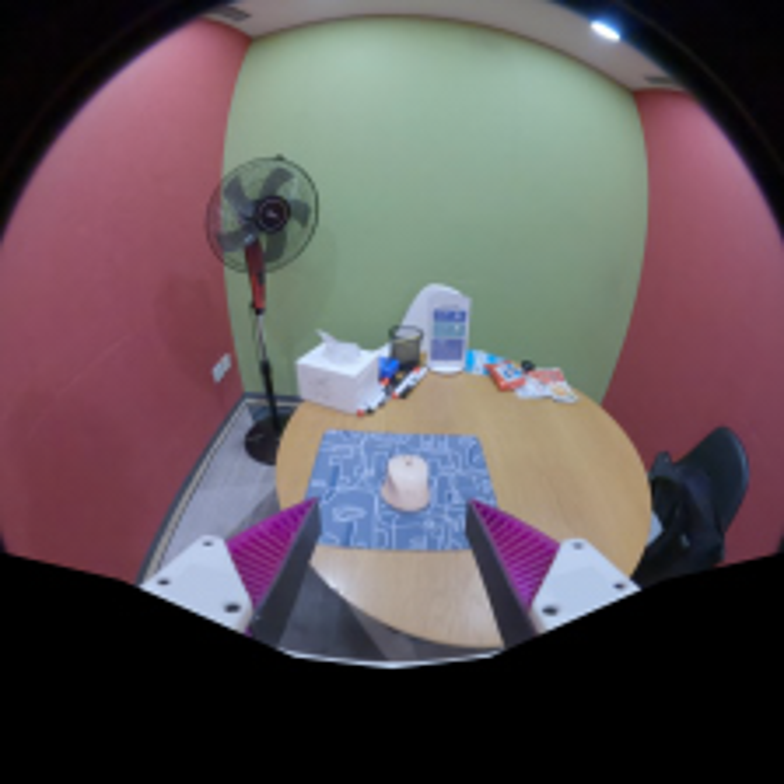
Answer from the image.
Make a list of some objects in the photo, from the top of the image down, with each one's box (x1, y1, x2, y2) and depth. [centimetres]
black standing fan: [206, 158, 318, 466], 82.3 cm
black mesh pen holder: [388, 326, 424, 371], 76.3 cm
white tissue box: [298, 343, 378, 413], 62.0 cm
red snack packet: [486, 360, 525, 392], 75.7 cm
blue patterned placemat: [308, 430, 497, 550], 50.5 cm

